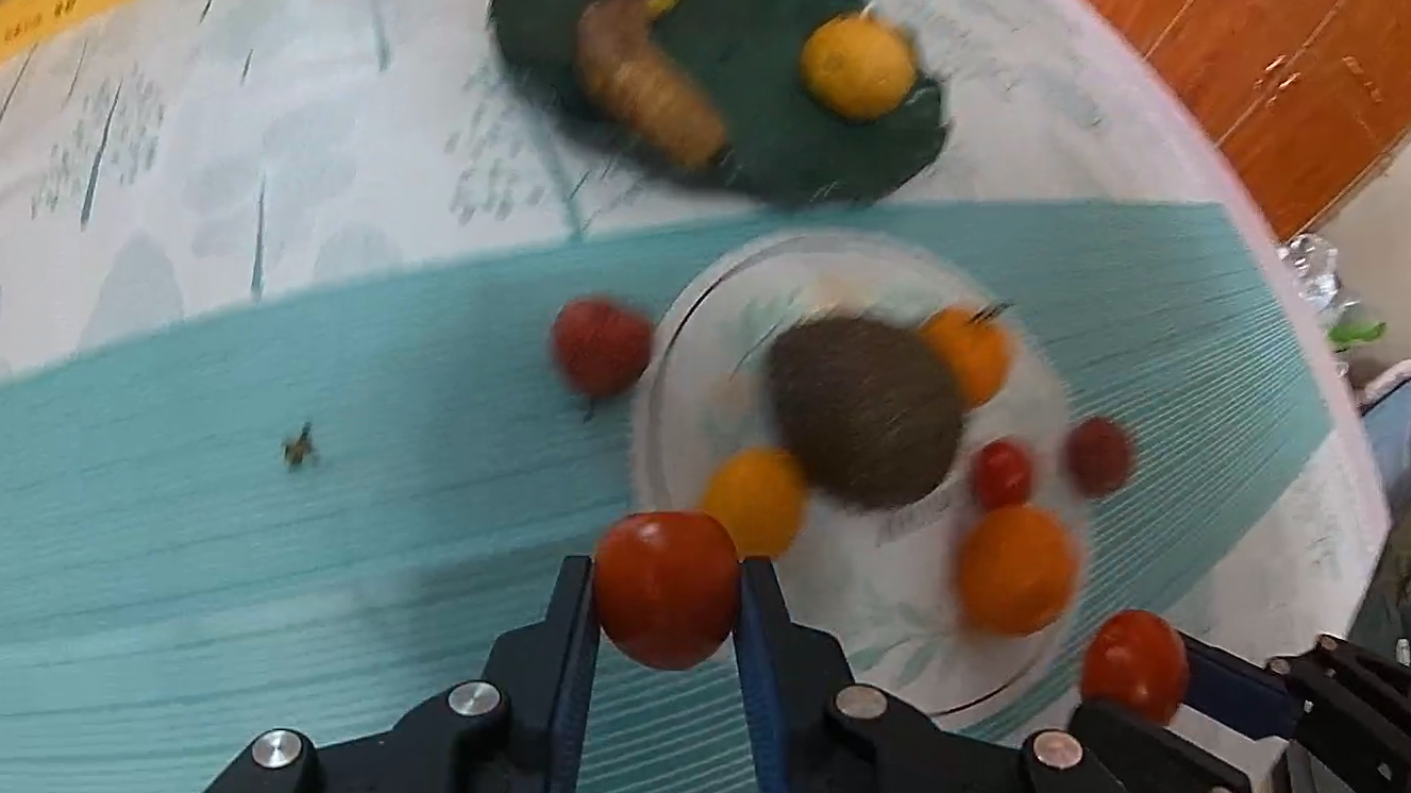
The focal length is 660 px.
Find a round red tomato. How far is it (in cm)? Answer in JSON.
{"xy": [668, 573], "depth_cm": 10.9}
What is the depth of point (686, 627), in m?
0.11
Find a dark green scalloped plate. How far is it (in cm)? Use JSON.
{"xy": [744, 16], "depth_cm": 32.8}
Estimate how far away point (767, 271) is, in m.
0.26
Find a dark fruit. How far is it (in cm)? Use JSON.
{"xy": [869, 409], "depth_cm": 17.7}
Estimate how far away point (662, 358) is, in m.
0.23
